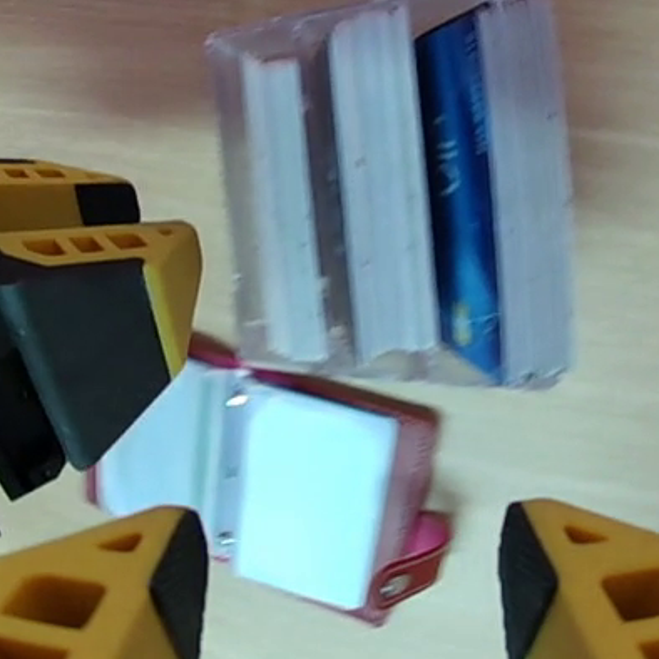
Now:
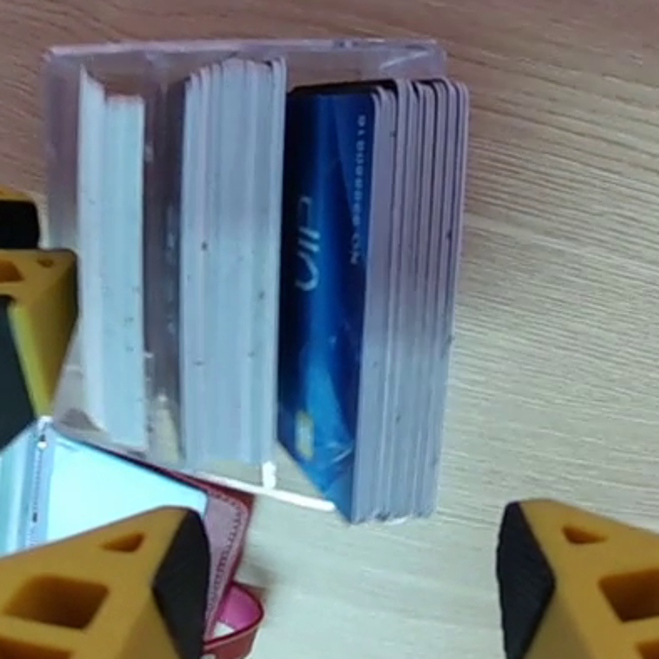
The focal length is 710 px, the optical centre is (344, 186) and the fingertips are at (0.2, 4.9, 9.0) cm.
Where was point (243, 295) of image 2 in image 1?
[396, 199]
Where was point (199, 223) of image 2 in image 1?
[353, 147]
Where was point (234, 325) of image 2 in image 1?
[392, 225]
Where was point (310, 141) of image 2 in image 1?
[436, 67]
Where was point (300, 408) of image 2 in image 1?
[455, 301]
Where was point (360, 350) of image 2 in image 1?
[496, 221]
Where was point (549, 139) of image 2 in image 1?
out of view
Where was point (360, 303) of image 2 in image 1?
[490, 183]
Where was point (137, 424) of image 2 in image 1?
[317, 335]
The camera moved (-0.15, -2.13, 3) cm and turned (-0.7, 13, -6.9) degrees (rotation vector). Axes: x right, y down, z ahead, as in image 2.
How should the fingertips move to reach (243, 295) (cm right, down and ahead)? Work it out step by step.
In image 1: (396, 199)
Lens distortion: small
Corrected for the turn = (396, 199) rotated by (0.7, -13, 6.9) degrees = (233, 187)
Shift in y = 187 - 295 = -108 px
Pixels from centre = 187 - 186 = 1 px
Depth = (focal length × move down - pixels from centre × move ahead) / shift = (710 × (-2.13) - 1 × 3) / (-108) = (-1512.3 - 3) / (-108) = -1515.3 / (-108) = 14.0 cm
Right of the camera = (x - centre x) × depth / focal length = (243 - 344) × 14.0 / 710 = -2.0 cm
Down from the camera = (y - centre y) × depth / focal length = (295 - 186) × 14.0 / 710 = 2.1 cm
From the fingertips = (right, down, depth) - fingertips = (-2.0, 2.1, 14.0) - (0.2, 4.9, 9.0) = (-2.2, -2.8, 5.0) cm
Between the fingers? no
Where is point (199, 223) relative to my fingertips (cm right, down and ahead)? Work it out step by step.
In image 1: (353, 147)
Lens distortion: small
Corrected for the turn = (353, 147) rotated by (0.7, -13, 6.9) degrees = (195, 129)
Shift in y = 129 - 223 = -94 px
Pixels from centre = 129 - 186 = -57 px
Depth = (focal length × move down - pixels from centre × move ahead) / shift = (710 × (-2.13) - (-57) × 3) / (-94) = (-1512.3 - (-171)) / (-94) = -1341.3 / (-94) = 14.3 cm
Right of the camera = (x - centre x) × depth / focal length = (199 - 344) × 14.3 / 710 = -2.9 cm
Down from the camera = (y - centre y) × depth / focal length = (223 - 186) × 14.3 / 710 = 0.7 cm
From the fingertips = (right, down, depth) - fingertips = (-2.9, 0.7, 14.3) - (0.2, 4.9, 9.0) = (-3.1, -4.2, 5.3) cm
Between the fingers? no
